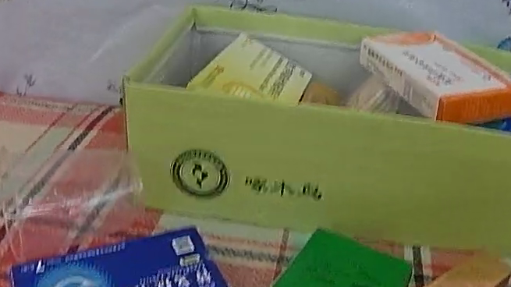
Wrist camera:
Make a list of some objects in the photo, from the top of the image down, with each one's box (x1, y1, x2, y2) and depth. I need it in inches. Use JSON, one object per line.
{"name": "yellow box", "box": [186, 34, 312, 105], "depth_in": 15.8}
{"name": "clear plastic container", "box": [345, 73, 402, 114], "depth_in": 15.5}

